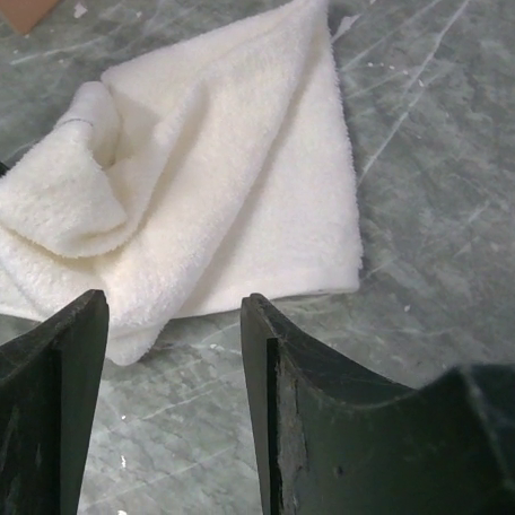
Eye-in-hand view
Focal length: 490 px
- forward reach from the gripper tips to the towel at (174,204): 5.2 inches
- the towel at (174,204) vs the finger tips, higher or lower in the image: higher
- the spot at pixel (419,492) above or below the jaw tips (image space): below
